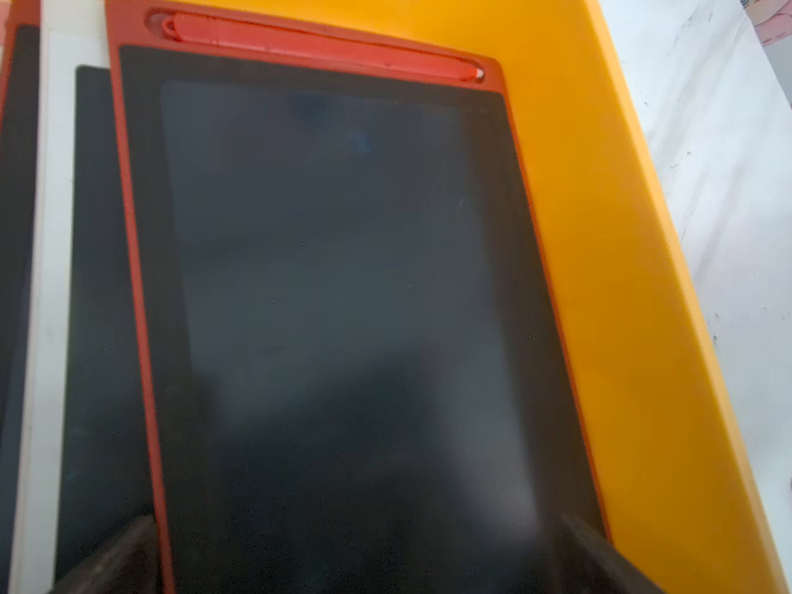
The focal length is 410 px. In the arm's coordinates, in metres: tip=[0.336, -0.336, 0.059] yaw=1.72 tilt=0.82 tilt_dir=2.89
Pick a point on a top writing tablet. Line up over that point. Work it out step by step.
Top writing tablet: at (349, 336)
Where the gripper would land: (329, 522)
Gap right in the picture: about 0.003 m
Gap up in the picture: about 0.050 m
Picture right, in the arm's axes = (cos(yaw), sin(yaw)) = (cos(1.72), sin(1.72)) = (-0.149, 0.989)
Picture up, in the arm's axes = (-sin(yaw), cos(yaw)) = (-0.989, -0.149)
Move = gap right * picture right + gap up * picture up = 0.003 * (-0.149, 0.989) + 0.050 * (-0.989, -0.149) = (-0.050, -0.004) m
Target = tip + move = (0.336, -0.336) + (-0.050, -0.004) = (0.286, -0.340) m
Length of the move = sqrt((-0.050)^2 + (-0.004)^2) = 0.050 m
Lined up before moving (within 0.02 m)? 0.050 >= 0.02, so no
